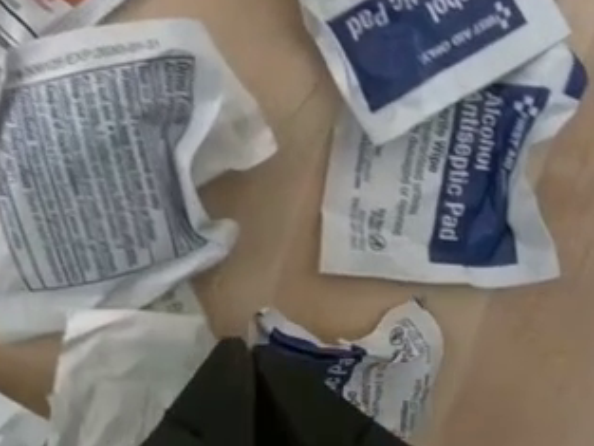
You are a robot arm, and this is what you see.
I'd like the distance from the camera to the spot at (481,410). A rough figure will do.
Roughly 14 centimeters.
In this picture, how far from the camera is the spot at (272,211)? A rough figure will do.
12 centimeters.
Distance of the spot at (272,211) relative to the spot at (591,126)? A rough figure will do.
Best guess: 7 centimeters.
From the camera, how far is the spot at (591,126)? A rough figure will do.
Roughly 14 centimeters from the viewpoint.
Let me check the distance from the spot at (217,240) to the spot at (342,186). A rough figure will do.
approx 3 centimeters
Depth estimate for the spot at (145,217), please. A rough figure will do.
That's 10 centimeters.
